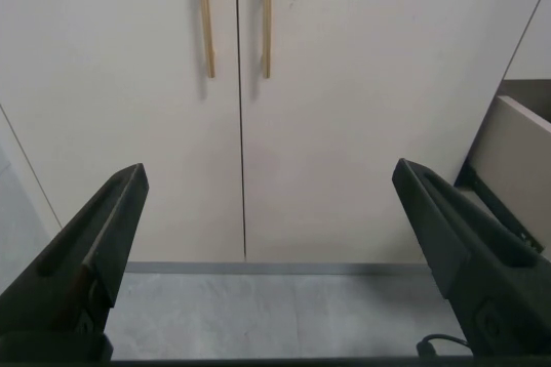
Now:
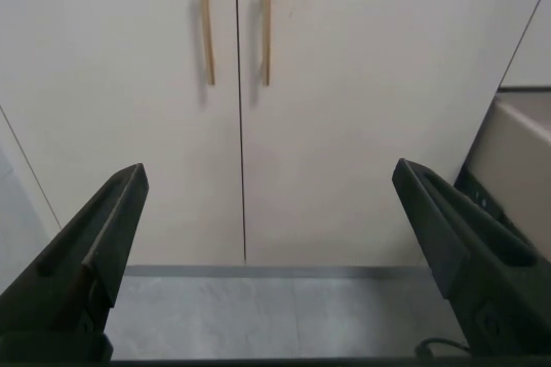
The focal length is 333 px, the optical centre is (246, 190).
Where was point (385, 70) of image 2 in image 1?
[386, 64]
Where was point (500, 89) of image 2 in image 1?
[502, 84]
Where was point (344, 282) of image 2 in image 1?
[344, 279]
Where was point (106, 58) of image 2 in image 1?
[104, 53]
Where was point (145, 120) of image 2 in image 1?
[144, 115]
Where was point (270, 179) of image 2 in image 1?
[270, 176]
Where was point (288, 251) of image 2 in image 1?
[289, 248]
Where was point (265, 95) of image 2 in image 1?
[264, 89]
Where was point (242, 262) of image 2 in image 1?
[242, 260]
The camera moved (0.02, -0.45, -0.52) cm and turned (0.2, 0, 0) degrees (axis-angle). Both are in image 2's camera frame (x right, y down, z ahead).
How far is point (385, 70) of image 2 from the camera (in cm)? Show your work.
Match in image 1: (386, 64)
Lens distortion: small
With the camera's turn undone = (386, 64) rotated by (-0.2, 0, 0) degrees = (386, 65)
Disparity in y = 65 - 70 = -5 px, too small to triangulate
Depth ≈ 50.7 cm
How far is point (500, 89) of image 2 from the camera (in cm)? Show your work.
Match in image 1: (502, 84)
Lens distortion: too large to triangulate
Depth ≈ 53.0 cm
